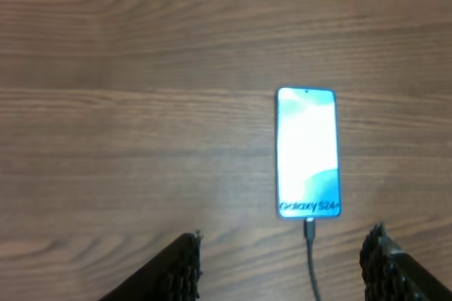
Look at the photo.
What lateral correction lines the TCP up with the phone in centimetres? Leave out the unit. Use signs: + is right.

+4.3

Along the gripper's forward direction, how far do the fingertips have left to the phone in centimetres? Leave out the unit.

28.3

